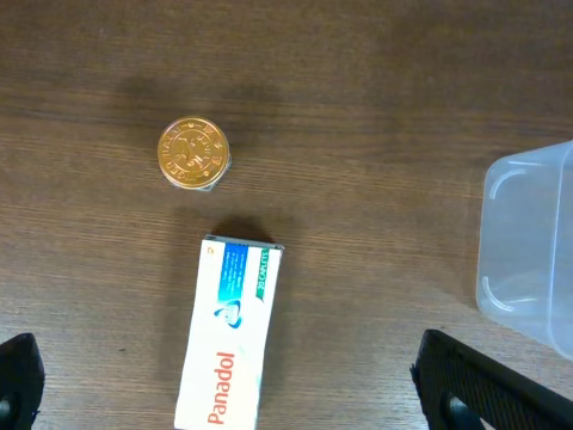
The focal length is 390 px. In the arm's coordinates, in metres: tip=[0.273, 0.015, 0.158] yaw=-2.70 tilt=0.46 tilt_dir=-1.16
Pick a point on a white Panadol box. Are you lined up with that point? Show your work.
White Panadol box: at (232, 341)
Where the gripper would land: (227, 274)
Gap right in the image ≈ 0.004 m
Gap up in the image ≈ -0.039 m
Image right, in the arm's axes = (cos(yaw), sin(yaw)) = (cos(-2.70), sin(-2.70)) = (-0.904, -0.427)
Image up, in the arm's axes = (-sin(yaw), cos(yaw)) = (0.427, -0.904)
Move = gap right * image right + gap up * image up = 0.004 * (-0.904, -0.427) + (-0.039) * (0.427, -0.904) = (-0.020, 0.034) m
Goal = tip + move = (0.273, 0.015) + (-0.020, 0.034) = (0.253, 0.049) m
Distance to move = sqrt((-0.020)^2 + 0.034^2) = 0.039 m
Lined up (within 0.02 m)? 0.039 >= 0.02, so no
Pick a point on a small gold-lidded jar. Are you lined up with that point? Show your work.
Small gold-lidded jar: at (196, 152)
Where the gripper would land: (227, 274)
Gap right in the image ≈ -0.018 m
Gap up in the image ≈ 0.069 m
Image right, in the arm's axes = (cos(yaw), sin(yaw)) = (cos(-2.70), sin(-2.70)) = (-0.904, -0.427)
Image up, in the arm's axes = (-sin(yaw), cos(yaw)) = (0.427, -0.904)
Move = gap right * image right + gap up * image up = -0.018 * (-0.904, -0.427) + 0.069 * (0.427, -0.904) = (0.046, -0.055) m
Goal = tip + move = (0.273, 0.015) + (0.046, -0.055) = (0.319, -0.040) m
Distance to move = sqrt(0.046^2 + (-0.055)^2) = 0.072 m
Lined up (within 0.02 m)? 0.072 >= 0.02, so no
